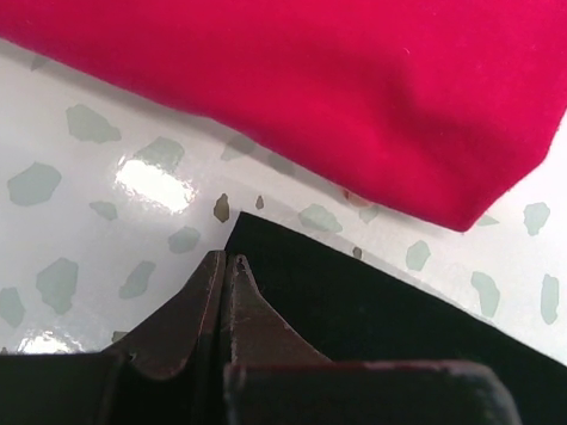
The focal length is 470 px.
From the look of it, the spot at pixel <494, 24> is 12.8 centimeters from the camera.
The spot at pixel <93, 155> and the spot at pixel <456, 72> are 12.4 centimeters apart.
From the lens, the spot at pixel <31, 325> is about 16.0 centimeters away.
From the viewpoint of this photo, the spot at pixel <234, 118> is 13.8 centimeters away.
The distance from the camera to the spot at pixel <456, 72> minus the distance to the spot at pixel <382, 393> comes out to 9.6 centimeters.
